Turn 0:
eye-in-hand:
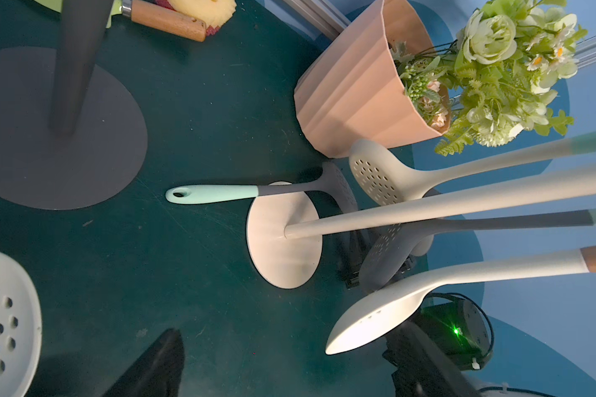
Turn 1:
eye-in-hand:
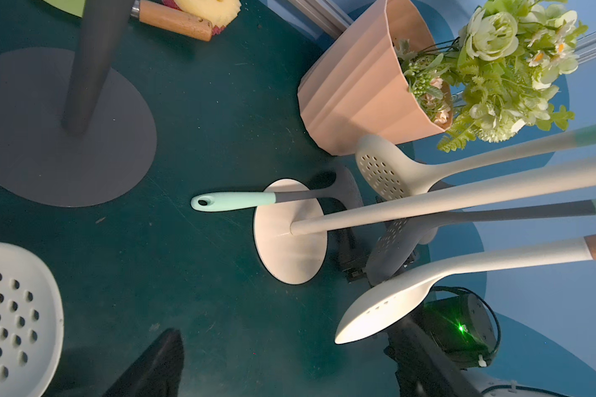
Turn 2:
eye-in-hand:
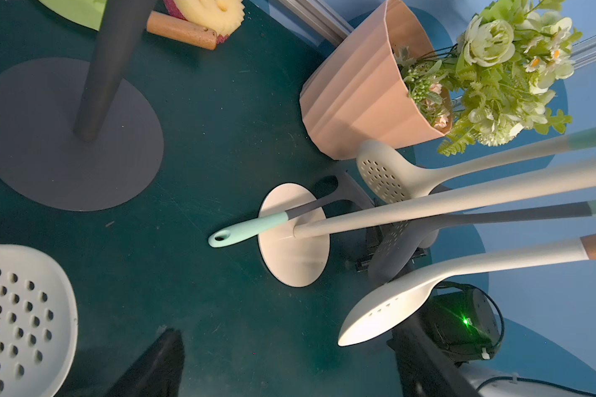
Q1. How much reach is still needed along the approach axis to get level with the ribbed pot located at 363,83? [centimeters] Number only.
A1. 31.3

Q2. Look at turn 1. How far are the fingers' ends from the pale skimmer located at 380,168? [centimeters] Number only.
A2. 24.5

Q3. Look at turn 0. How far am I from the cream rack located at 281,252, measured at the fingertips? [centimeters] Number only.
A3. 28.6

